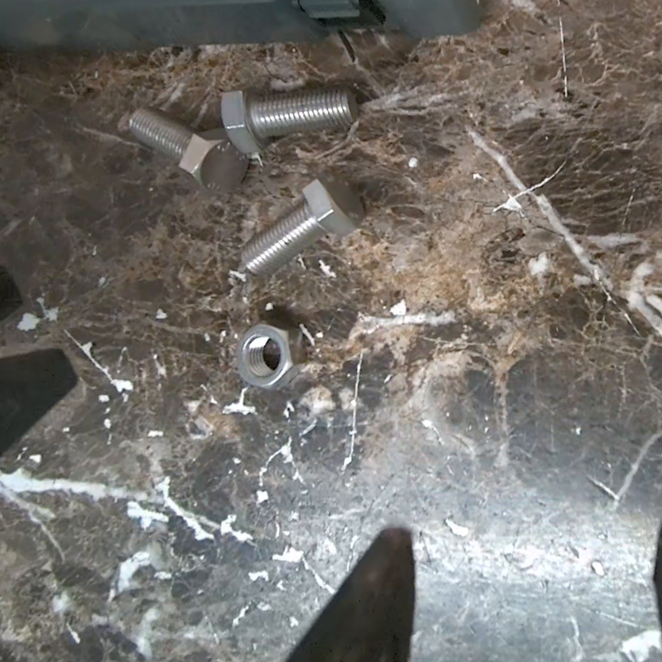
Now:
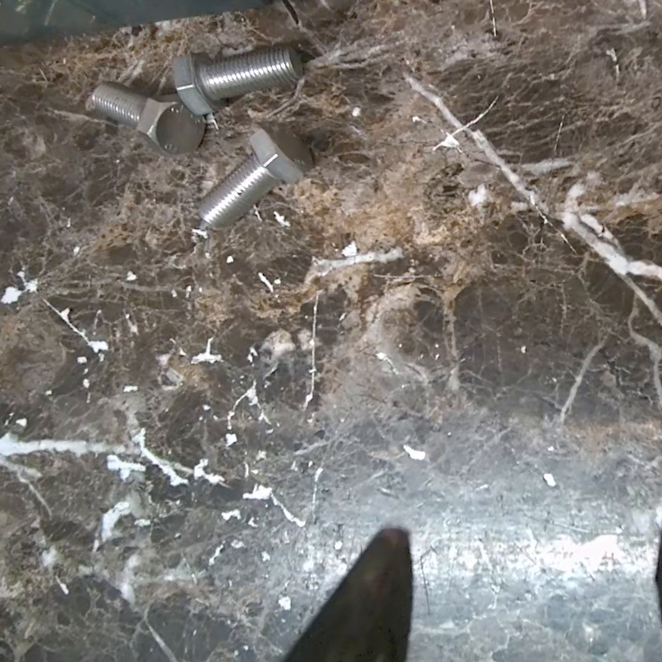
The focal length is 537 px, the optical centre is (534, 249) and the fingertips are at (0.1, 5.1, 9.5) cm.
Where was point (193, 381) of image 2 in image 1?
[224, 432]
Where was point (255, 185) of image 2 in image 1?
[303, 235]
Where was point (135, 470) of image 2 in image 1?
[157, 519]
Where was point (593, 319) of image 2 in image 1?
[653, 406]
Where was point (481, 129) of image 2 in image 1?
[546, 194]
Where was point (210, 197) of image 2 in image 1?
[254, 243]
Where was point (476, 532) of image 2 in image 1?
[518, 617]
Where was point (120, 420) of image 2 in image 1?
[143, 466]
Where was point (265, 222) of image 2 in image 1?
[309, 270]
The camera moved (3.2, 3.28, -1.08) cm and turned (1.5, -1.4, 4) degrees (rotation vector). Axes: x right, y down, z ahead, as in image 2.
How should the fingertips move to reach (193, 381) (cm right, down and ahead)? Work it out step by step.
In image 1: (224, 432)
Lens distortion: small
Without the rotation = (224, 432) rotated by (-1.5, 1.4, -4) degrees = (252, 466)
Shift in y = 466 − 381 = 85 px
Pixels from centre = 466 − 249 = 217 px
Depth = (focal length × move down − pixels from centre × move ahead) / shift = (537 × 3.28 − 217 × (-1.08)) / 85 = (1761.36 − (-234.36)) / 85 = 1995.72 / 85 = 23.5 cm
Right of the camera ≈ -15.0 cm
Down from the camera ≈ 5.4 cm
From the fingertips = (right, down, depth) − fingertips = (-15.0, 5.4, 23.5) − (0.1, 5.1, 9.5) = (-15.1, 0.3, 14.0) cm
Would closing now pinch that exact spot? no
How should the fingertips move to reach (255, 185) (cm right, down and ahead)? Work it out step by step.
In image 1: (303, 235)
Lens distortion: small
Without the rotation = (303, 235) rotated by (-1.5, 1.4, -4) degrees = (318, 265)
Shift in y = 265 − 185 = 80 px
Pixels from centre = 265 − 249 = 16 px
Depth = (focal length × move down − pixels from centre × move ahead) / shift = (537 × 3.28 − 16 × (-1.08)) / 80 = (1761.36 − (-17.28)) / 80 = 1778.64 / 80 = 22.2 cm
Right of the camera = (x − centre x) × depth / focal length = (255 − 534) × 22.2 / 537 = -11.5 cm
Down from the camera = (y − centre y) × depth / focal length = (185 − 249) × 22.2 / 537 = -2.6 cm
From the fingertips = (right, down, depth) − fingertips = (-11.5, -2.6, 22.2) − (0.1, 5.1, 9.5) = (-11.6, -7.7, 12.7) cm
Would closing now pinch that exact spot? no
